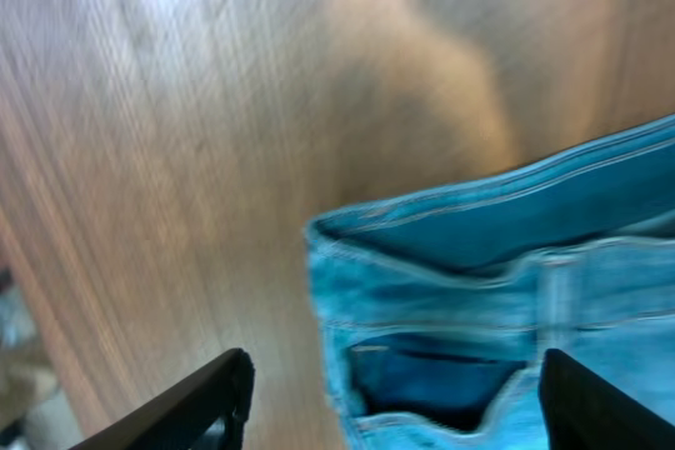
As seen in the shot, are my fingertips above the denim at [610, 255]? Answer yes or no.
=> no
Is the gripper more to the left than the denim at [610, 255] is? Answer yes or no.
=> yes
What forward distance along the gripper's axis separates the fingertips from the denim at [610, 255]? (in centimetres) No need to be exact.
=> 7
